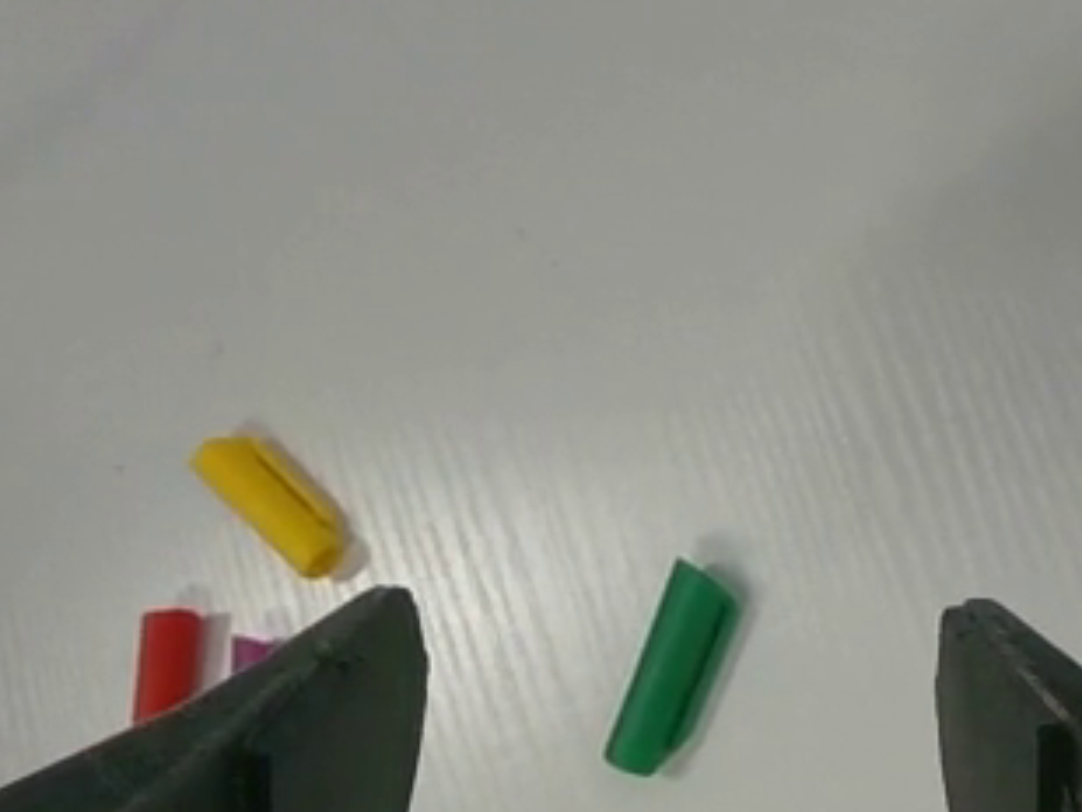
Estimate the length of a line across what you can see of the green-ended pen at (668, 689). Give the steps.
True size ≈ 4.1 cm
Edges: (637, 772), (711, 576)
Size in the image = √((711 − 637)² + (772 − 576)²) = 210 px
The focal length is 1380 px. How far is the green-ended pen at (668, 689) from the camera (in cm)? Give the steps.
Depth = focal length × true size ÷ size in the image = 1380 × 4.1 ÷ 210 = 26.9 cm
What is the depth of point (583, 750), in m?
0.279
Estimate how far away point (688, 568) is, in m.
0.268
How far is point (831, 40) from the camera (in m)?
0.285
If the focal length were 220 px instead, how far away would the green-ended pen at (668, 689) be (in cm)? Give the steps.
Depth = focal length × true size ÷ size in the image = 220 × 4.1 ÷ 210 = 4.3 cm
